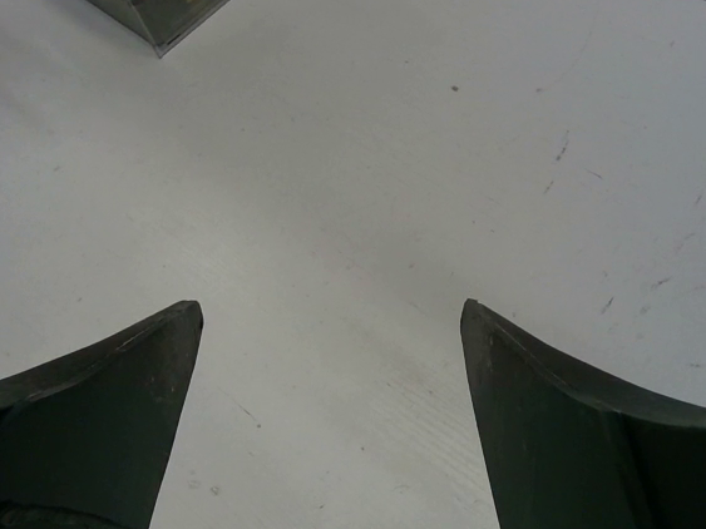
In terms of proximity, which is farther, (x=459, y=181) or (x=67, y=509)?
(x=459, y=181)

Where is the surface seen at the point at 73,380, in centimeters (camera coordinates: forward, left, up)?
(8.5, 4.9, -2.0)

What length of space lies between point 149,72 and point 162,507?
1.331 feet

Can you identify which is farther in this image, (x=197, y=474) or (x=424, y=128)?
(x=424, y=128)

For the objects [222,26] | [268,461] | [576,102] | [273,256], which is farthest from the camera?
[222,26]

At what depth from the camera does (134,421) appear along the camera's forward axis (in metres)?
0.105

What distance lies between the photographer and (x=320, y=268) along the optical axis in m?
0.382

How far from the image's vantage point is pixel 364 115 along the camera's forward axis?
44.1cm

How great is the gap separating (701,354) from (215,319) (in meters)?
0.341

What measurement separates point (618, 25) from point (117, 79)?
49.4cm

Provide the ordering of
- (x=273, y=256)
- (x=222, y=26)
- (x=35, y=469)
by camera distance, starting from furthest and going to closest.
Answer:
(x=222, y=26)
(x=273, y=256)
(x=35, y=469)

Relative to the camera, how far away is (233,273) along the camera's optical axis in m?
0.388

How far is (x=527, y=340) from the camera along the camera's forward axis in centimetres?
11.2

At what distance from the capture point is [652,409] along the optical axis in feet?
0.236

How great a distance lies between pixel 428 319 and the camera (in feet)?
1.167

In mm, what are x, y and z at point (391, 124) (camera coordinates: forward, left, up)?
(433, -34, 124)

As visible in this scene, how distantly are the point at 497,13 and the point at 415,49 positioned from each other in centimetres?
9.1

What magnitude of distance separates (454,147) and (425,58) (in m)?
0.108

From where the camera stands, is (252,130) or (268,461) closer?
(268,461)

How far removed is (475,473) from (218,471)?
16.8 cm

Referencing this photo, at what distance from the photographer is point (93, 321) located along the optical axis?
0.384m

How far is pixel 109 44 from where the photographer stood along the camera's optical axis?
1.709ft

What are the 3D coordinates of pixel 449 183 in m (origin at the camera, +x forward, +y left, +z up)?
(0.401, -0.079, 0.066)
